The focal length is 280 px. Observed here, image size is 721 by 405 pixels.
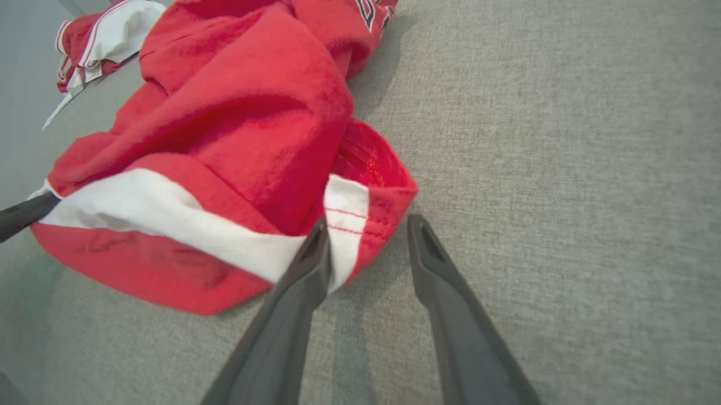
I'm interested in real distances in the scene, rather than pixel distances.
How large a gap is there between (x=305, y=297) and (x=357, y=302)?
37 millimetres

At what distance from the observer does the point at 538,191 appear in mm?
104

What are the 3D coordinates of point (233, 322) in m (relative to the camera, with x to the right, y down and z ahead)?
(-0.055, 0.054, 0.121)

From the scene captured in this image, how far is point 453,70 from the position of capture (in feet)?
0.477

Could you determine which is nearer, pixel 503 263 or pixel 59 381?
pixel 503 263

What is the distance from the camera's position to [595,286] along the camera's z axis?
0.281ft

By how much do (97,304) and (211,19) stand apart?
0.177m

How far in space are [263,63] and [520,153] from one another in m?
0.106

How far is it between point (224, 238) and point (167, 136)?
0.052 metres

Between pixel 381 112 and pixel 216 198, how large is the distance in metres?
0.091

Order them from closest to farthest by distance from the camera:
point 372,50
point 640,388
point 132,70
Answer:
point 640,388
point 372,50
point 132,70

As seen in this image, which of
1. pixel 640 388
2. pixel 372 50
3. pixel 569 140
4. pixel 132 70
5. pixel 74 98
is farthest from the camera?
pixel 74 98

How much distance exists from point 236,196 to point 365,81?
0.104 meters

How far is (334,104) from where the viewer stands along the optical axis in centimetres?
10.2

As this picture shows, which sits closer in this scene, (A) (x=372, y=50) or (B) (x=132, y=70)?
(A) (x=372, y=50)

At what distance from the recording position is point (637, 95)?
0.109 m

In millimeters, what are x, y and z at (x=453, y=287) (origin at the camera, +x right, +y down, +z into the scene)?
(25, 23, 72)

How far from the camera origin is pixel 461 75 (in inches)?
5.57

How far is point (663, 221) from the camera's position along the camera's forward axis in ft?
0.286

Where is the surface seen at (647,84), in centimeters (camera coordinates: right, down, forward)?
(12.1, -4.9, 10.9)

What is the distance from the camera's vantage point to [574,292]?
0.087 m

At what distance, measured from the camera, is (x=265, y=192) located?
101 millimetres

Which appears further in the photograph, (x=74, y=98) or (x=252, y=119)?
(x=74, y=98)
